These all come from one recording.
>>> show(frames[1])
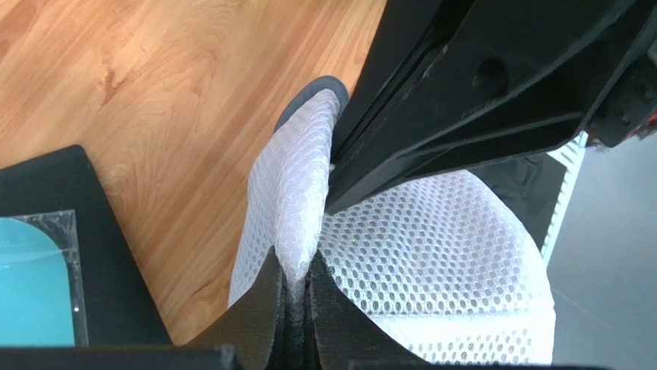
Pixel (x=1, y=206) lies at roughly 25 centimeters from the camera.
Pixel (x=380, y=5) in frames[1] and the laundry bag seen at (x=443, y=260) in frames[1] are 27 centimeters apart.
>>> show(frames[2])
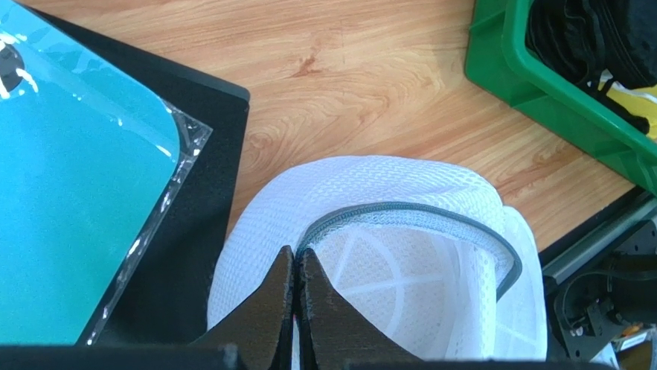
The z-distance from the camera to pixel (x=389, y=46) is 37 centimeters.
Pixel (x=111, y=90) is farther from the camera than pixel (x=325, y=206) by 9 centimeters.
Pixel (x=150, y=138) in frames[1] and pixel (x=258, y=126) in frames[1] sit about 7 centimeters from each other.
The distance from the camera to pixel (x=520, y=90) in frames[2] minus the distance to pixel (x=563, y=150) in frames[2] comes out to -7 centimeters.
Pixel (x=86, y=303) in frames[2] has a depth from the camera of 22 centimeters.
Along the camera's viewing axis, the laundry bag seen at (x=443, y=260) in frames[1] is 18 centimeters out.
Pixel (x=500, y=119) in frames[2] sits 43 centimeters from the camera.
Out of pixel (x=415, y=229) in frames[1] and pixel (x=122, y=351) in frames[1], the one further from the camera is pixel (x=415, y=229) in frames[1].
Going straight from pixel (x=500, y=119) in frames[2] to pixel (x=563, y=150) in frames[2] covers 9 centimeters.
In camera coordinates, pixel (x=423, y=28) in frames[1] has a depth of 11 centimeters.
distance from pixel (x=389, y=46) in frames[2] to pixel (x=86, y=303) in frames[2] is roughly 27 centimeters
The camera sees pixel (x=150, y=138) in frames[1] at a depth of 30 centimeters.
